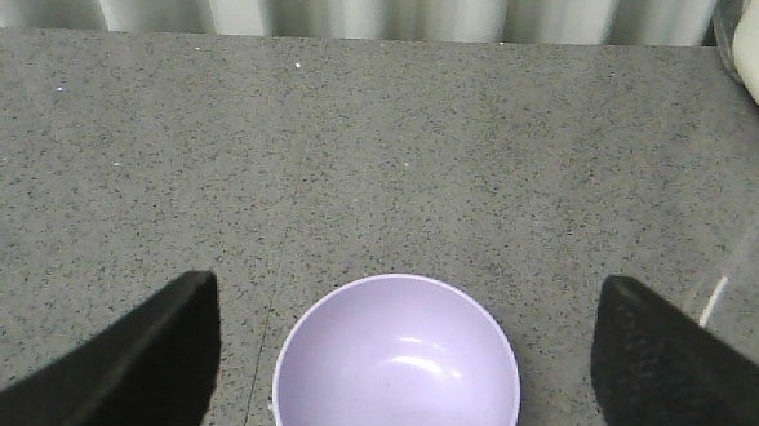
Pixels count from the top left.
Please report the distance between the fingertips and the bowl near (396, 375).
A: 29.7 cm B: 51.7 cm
A: 29.7 cm
